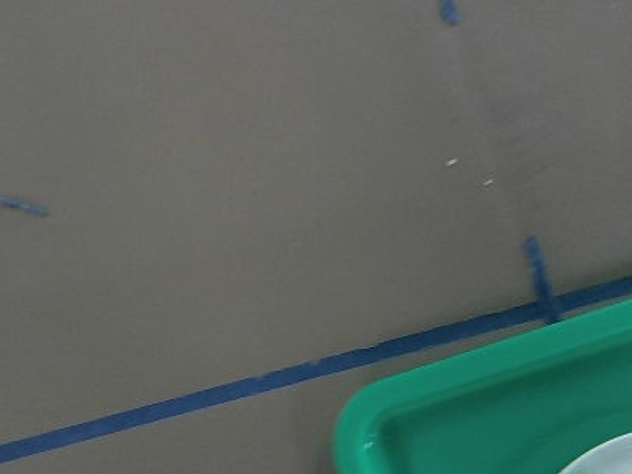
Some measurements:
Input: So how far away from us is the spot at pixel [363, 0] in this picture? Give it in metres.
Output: 0.432
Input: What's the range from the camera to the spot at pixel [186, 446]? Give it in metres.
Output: 0.411
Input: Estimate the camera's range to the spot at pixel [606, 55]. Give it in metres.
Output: 0.430
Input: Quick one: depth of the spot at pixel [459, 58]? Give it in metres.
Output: 0.429
